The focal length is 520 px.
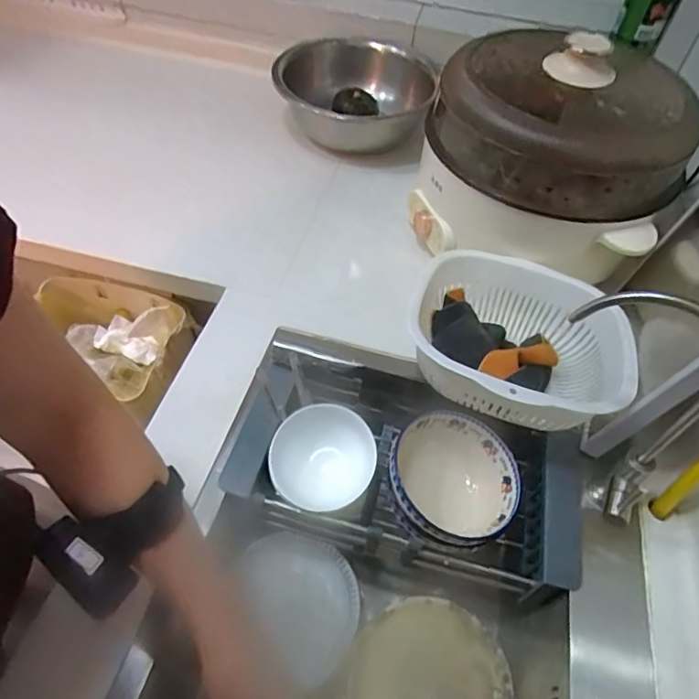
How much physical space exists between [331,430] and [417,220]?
0.36 metres

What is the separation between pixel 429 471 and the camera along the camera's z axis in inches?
23.54

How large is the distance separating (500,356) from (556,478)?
0.15 m

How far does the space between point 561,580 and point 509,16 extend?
0.93 metres

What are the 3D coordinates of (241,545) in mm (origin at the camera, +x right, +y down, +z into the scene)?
(-137, 247, 655)

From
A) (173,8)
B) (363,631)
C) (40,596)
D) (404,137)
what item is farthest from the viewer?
(173,8)

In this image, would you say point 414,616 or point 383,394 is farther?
point 383,394

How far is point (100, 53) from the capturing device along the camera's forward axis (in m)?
1.10

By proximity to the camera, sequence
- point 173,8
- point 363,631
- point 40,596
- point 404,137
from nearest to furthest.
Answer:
point 40,596 → point 363,631 → point 404,137 → point 173,8

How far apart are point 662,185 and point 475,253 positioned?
22.5 cm

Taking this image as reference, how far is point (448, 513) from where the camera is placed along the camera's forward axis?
593 millimetres

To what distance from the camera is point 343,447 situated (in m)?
0.56

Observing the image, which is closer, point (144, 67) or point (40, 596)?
point (40, 596)

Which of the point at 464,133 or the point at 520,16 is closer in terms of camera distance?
the point at 464,133

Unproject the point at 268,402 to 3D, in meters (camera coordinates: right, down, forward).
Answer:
(-0.091, 0.059, 0.585)

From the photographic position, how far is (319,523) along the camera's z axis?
22.05 inches

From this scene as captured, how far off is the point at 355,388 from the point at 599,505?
0.32m

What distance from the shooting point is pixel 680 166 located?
59.1cm

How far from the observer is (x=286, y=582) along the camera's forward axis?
63.6cm

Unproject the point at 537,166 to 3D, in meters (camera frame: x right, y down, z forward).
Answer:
(0.226, -0.220, 0.625)

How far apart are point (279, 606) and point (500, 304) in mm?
476

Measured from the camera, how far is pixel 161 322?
0.78 metres

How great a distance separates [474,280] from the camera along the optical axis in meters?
0.69
